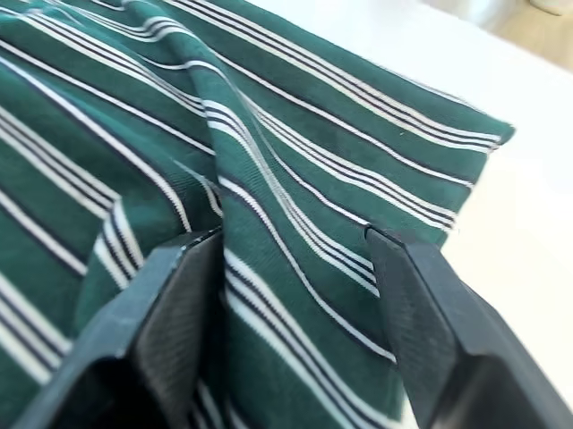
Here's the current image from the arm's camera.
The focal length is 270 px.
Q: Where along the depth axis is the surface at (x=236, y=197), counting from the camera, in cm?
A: 8 cm.
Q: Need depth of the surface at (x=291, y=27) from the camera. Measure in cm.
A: 14 cm.
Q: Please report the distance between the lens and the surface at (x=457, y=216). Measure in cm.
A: 13 cm.
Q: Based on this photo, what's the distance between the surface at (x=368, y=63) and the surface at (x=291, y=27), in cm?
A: 4 cm.
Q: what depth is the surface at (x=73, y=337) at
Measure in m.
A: 0.07 m.
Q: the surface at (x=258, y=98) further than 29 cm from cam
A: No.
